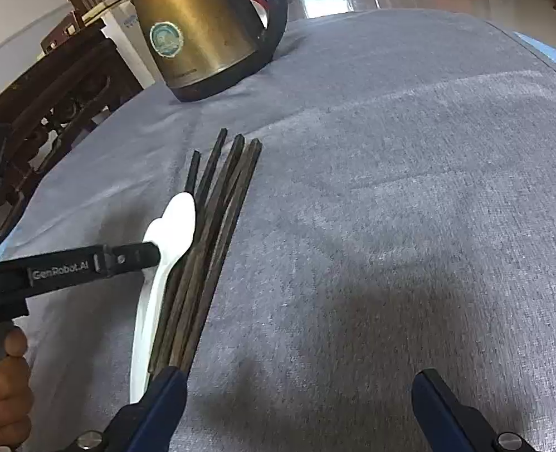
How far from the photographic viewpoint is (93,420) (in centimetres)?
18.2

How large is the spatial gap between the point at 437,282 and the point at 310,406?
89 millimetres

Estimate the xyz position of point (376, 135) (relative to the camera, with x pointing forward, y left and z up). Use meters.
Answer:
(0.251, -0.074, 0.072)

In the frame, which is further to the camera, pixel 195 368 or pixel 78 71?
pixel 78 71

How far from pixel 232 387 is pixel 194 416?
2.9 cm

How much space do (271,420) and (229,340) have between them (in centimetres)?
5.4

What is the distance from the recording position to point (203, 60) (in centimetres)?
39.4

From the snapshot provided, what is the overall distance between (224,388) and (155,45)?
0.415m

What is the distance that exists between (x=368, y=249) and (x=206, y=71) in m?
0.336

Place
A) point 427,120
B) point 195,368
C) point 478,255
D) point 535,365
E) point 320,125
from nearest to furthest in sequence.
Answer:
point 535,365
point 478,255
point 195,368
point 427,120
point 320,125

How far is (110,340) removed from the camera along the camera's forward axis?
0.723 ft

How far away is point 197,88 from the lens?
1.383ft

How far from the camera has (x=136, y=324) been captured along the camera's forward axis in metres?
0.219

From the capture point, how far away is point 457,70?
11.01 inches

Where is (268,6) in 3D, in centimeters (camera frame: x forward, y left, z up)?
(36.2, 1.6, 27.4)

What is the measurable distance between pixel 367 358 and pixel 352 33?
434 millimetres

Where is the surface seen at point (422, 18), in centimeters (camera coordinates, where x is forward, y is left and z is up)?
(39.7, -19.8, 30.9)

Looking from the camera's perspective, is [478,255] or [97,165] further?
[97,165]

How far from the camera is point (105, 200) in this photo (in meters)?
0.358

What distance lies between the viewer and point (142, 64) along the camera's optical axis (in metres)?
1.563

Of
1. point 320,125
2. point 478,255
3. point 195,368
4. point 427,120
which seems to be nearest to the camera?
point 478,255

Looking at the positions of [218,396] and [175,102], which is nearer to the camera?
[218,396]

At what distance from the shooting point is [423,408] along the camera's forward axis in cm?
9.0
